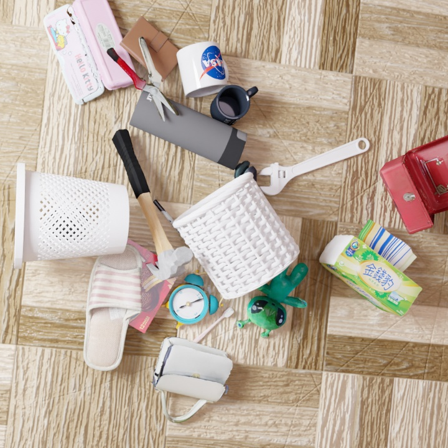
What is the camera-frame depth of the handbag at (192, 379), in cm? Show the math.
Opposite edges: (178, 337), (178, 422)
True size across the view ≈ 17.8 cm
Size in pixels = 422 − 337 = 85 px
Focal length ≈ 570 px
Distance from the camera = focal length × true size ÷ size in pixels = 570 × 17.8 ÷ 85 = 119.4 cm
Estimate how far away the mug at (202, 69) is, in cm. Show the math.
Opposite edges: (197, 42), (208, 95)
True size across the view ≈ 11.4 cm
Size in pixels = √((208 − 197)² + (95 − 42)²) = 54 px
Distance from the camera = focal length × true size ÷ size in pixels = 570 × 11.4 ÷ 54 = 120.3 cm
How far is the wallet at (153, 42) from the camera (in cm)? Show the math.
Opposite edges: (129, 30), (175, 67)
True size across the view ≈ 12.4 cm
Size in pixels = √((175 − 129)² + (67 − 30)²) = 59 px
Distance from the camera = focal length × true size ÷ size in pixels = 570 × 12.4 ÷ 59 = 119.8 cm
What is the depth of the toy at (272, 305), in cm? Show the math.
Opposite edges: (236, 324), (308, 268)
True size across the view ≈ 19.5 cm
Size in pixels = √((308 − 236)² + (324 − 268)²) = 91 px
Distance from the camera = focal length × true size ÷ size in pixels = 570 × 19.5 ÷ 91 = 122.1 cm
